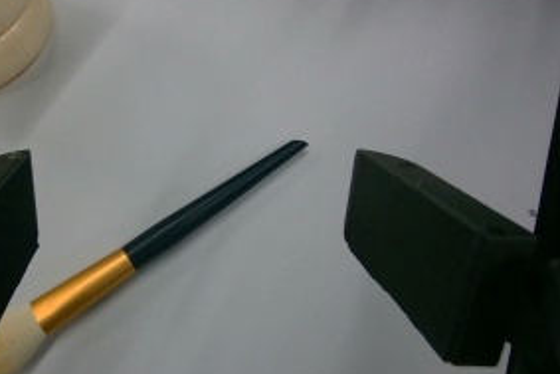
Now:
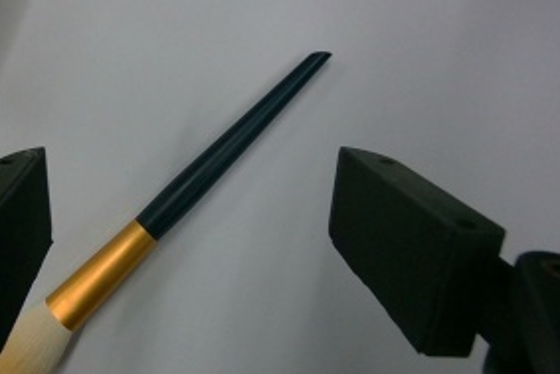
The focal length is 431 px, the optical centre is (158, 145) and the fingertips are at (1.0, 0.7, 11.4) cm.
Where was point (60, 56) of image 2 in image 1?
[90, 112]
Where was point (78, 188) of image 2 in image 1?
[77, 217]
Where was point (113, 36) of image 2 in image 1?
[135, 104]
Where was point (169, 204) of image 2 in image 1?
[153, 239]
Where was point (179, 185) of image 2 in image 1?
[164, 225]
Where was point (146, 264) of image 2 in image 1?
[125, 287]
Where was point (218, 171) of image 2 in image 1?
[199, 220]
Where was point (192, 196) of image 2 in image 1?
[175, 236]
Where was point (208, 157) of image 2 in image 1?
[193, 206]
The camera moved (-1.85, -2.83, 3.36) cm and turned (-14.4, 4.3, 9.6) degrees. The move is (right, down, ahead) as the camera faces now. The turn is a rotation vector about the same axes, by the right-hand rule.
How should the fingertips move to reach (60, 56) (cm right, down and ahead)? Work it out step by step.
In image 1: (90, 112)
Lens distortion: small
Corrected for the turn = (90, 112) rotated by (14.4, -4.3, -9.6) degrees = (38, 13)
Shift in y = 13 - 56 = -43 px
Pixels from centre = 13 - 145 = -132 px
Depth = (focal length * move down - pixels from centre * move ahead) / shift = (431 * (-2.83) - (-132) * 3.36) / (-43) = (-1219.73 - (-443.52)) / (-43) = -776.21 / (-43) = 18.1 cm
Right of the camera = (x - centre x) * depth / focal length = (60 - 158) * 18.1 / 431 = -4.1 cm
Down from the camera = (y - centre y) * depth / focal length = (56 - 145) * 18.1 / 431 = -3.7 cm
Offset = (right, down, depth) - fingertips = (-4.1, -3.7, 18.1) - (1.0, 0.7, 11.4) = (-5.1, -4.4, 6.7) cm
Between the fingers? no
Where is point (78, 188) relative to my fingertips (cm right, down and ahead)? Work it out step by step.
In image 1: (77, 217)
Lens distortion: small
Corrected for the turn = (77, 217) rotated by (14.4, -4.3, -9.6) degrees = (49, 124)
Shift in y = 124 - 188 = -64 px
Pixels from centre = 124 - 145 = -21 px
Depth = (focal length * move down - pixels from centre * move ahead) / shift = (431 * (-2.83) - (-21) * 3.36) / (-64) = (-1219.73 - (-70.56)) / (-64) = -1149.17 / (-64) = 18.0 cm
Right of the camera = (x - centre x) * depth / focal length = (78 - 158) * 18.0 / 431 = -3.3 cm
Down from the camera = (y - centre y) * depth / focal length = (188 - 145) * 18.0 / 431 = 1.8 cm
Offset = (right, down, depth) - fingertips = (-3.3, 1.8, 18.0) - (1.0, 0.7, 11.4) = (-4.3, 1.1, 6.6) cm
Between the fingers? no
